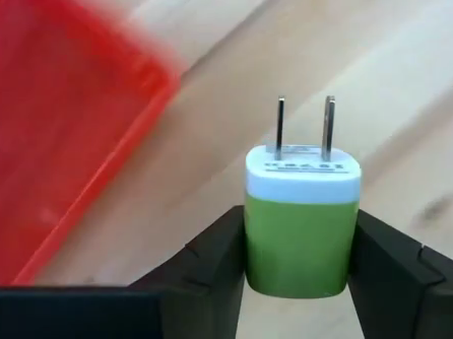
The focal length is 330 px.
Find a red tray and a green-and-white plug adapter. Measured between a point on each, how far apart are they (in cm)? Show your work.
Red tray: at (24, 147), depth ≈ 15.9 cm
Green-and-white plug adapter: at (302, 217), depth ≈ 7.7 cm
Gap in the image plane ≈ 12.7 cm
Depth gap = 15.9 - 7.7 = 8.2 cm
Total distance = √(gap in the image plane² + depth gap²) = √(12.7² + 8.2²) = 15.1 cm
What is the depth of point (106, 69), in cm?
15.9
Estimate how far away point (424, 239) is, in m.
0.18
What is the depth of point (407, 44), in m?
0.17
